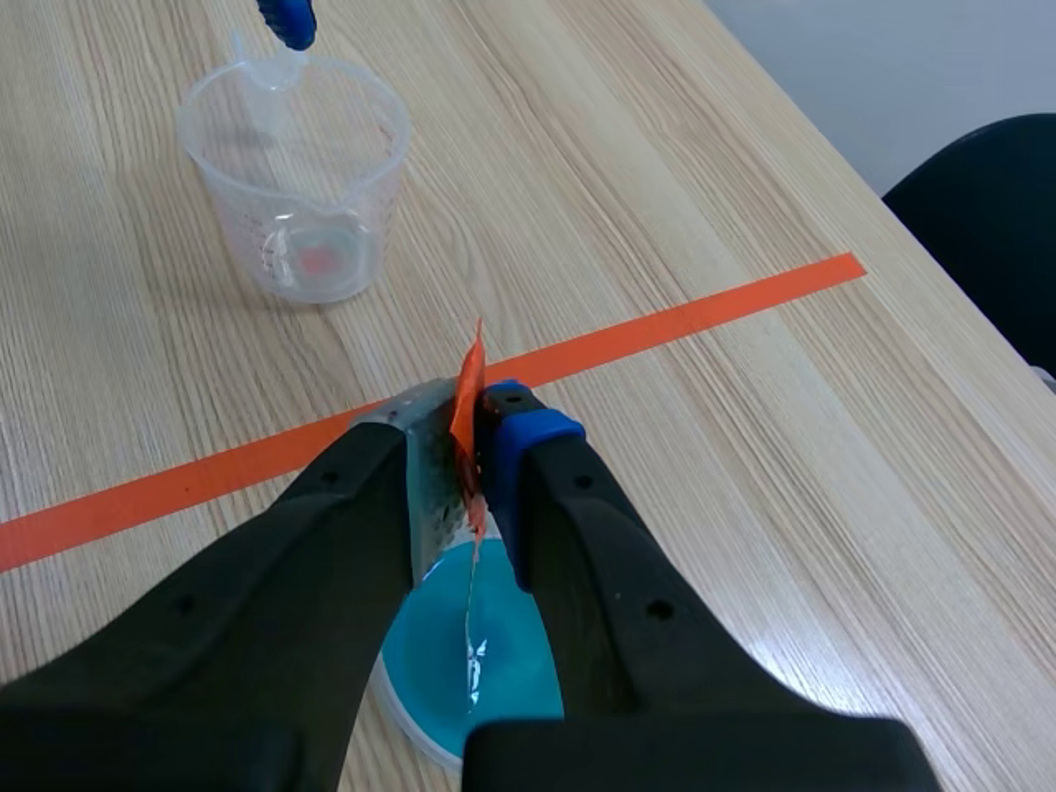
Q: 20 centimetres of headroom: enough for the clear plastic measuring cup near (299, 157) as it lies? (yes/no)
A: yes
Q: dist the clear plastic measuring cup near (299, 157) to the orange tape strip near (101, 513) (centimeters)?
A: approximately 22.4 centimetres
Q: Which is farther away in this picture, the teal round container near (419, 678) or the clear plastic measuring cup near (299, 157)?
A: the clear plastic measuring cup
